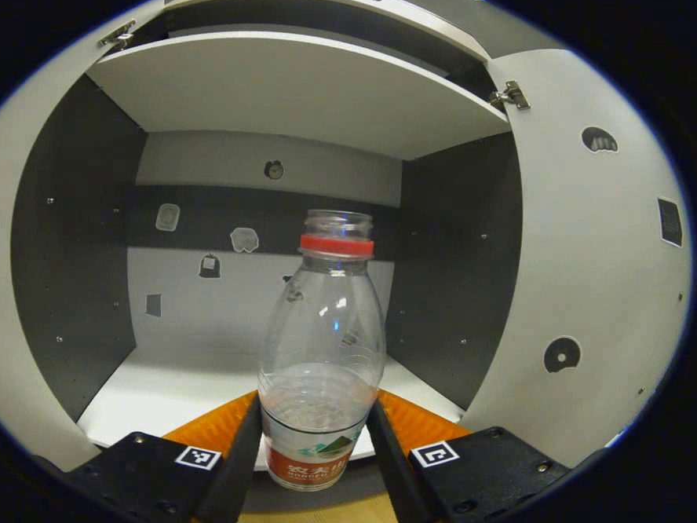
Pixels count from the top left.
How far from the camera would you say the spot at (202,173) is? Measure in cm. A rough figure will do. 34 centimetres
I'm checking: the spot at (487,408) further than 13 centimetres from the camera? yes
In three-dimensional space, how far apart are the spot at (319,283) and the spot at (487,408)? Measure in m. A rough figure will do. 0.30 metres
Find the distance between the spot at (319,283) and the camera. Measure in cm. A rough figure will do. 9 centimetres
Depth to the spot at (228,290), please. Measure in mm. 374 millimetres
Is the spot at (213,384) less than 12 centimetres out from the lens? no
